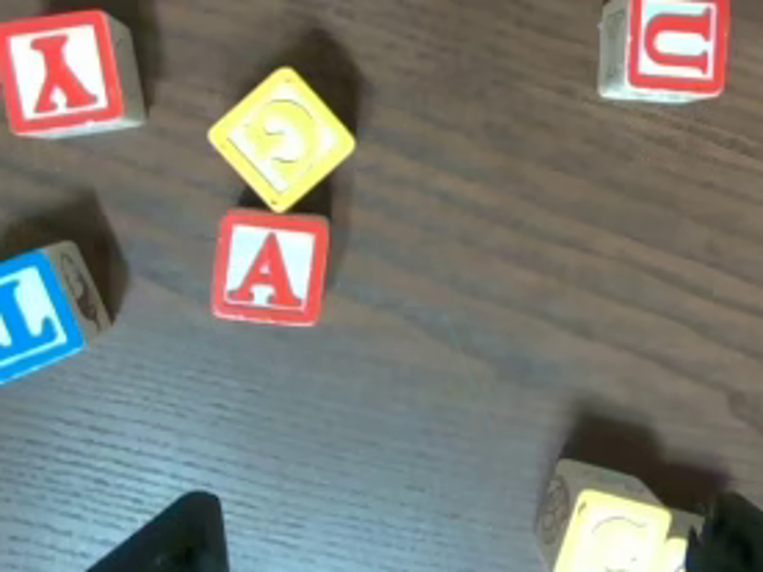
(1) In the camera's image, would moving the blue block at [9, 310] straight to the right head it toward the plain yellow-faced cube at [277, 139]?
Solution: yes
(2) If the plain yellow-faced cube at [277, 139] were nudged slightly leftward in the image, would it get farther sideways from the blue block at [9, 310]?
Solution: no
